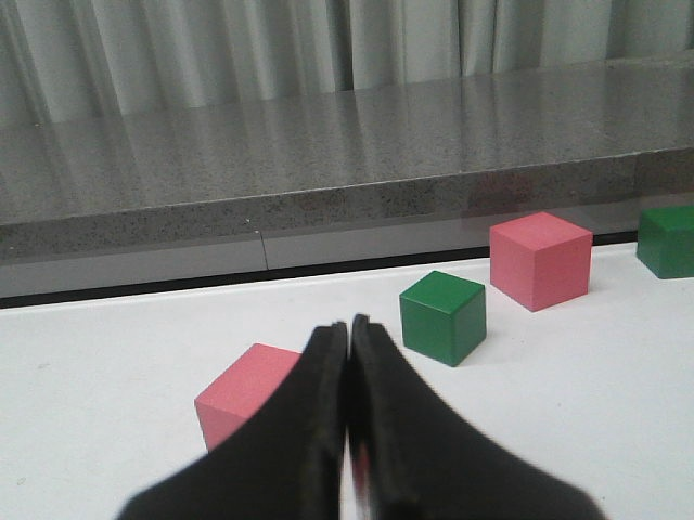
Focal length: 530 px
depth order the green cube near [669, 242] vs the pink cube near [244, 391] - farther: the green cube
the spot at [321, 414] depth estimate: 3 inches
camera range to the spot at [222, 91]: 45 inches
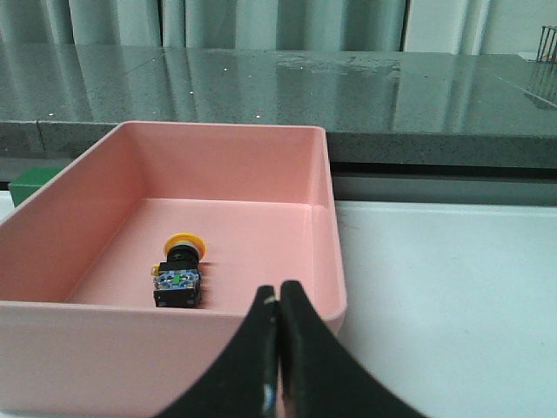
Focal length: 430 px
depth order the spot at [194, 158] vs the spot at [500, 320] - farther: the spot at [194, 158]
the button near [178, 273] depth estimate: 14 inches
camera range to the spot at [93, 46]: 42 inches
